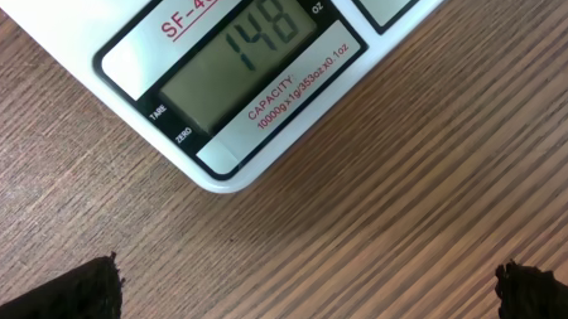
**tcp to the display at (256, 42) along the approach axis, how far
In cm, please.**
Still 5.9 centimeters.

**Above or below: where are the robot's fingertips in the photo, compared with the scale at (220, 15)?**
In the photo, the robot's fingertips are below the scale at (220, 15).

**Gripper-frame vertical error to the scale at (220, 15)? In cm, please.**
It's 5.1 centimeters up in the gripper's frame.

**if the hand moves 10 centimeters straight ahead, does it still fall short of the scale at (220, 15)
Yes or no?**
No

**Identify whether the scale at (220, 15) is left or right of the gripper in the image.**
I'm going with left.

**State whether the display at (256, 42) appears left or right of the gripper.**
I'm going with left.

